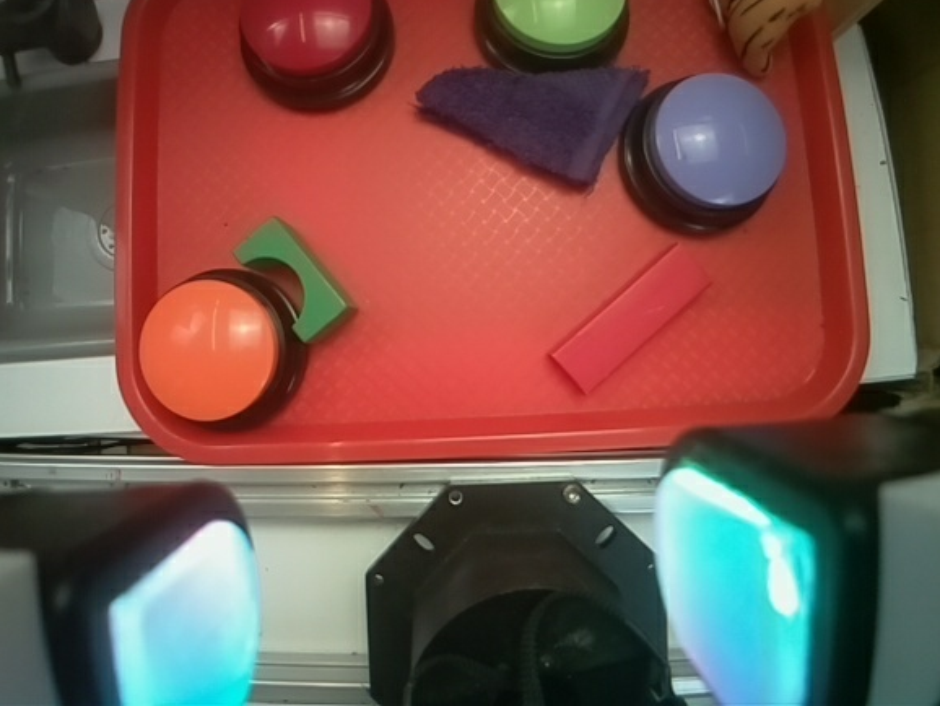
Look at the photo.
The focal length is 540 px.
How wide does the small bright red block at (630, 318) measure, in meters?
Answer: roughly 0.030 m
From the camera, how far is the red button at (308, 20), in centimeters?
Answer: roughly 27.7 cm
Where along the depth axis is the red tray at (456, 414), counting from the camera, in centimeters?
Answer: roughly 29.8 cm
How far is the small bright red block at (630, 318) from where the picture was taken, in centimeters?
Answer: roughly 29.4 cm
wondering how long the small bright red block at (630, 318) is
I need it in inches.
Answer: roughly 3.7 in
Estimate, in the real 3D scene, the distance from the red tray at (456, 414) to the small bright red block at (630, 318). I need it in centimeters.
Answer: roughly 10.9 cm
